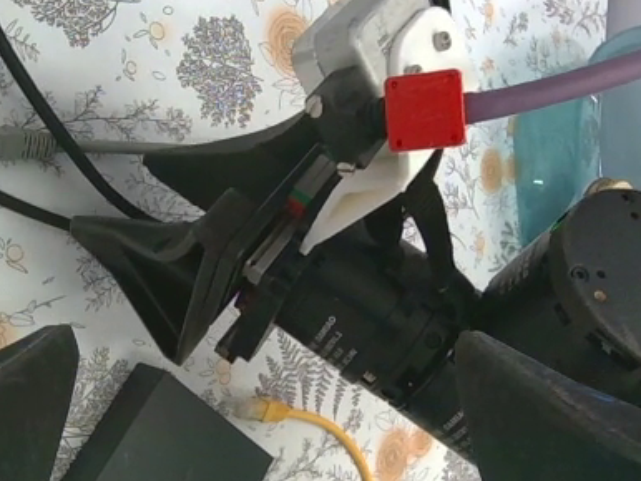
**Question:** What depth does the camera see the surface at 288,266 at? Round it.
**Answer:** The camera is separated from the surface at 288,266 by 21 centimetres.

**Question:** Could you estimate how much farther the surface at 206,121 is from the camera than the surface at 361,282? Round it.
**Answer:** Depth-wise, the surface at 206,121 exceeds the surface at 361,282 by 12 centimetres.

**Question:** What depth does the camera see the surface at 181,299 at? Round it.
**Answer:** The depth of the surface at 181,299 is 26 centimetres.

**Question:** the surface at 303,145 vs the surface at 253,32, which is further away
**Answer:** Of the surface at 303,145 and the surface at 253,32, the one with the larger depth is the surface at 253,32.

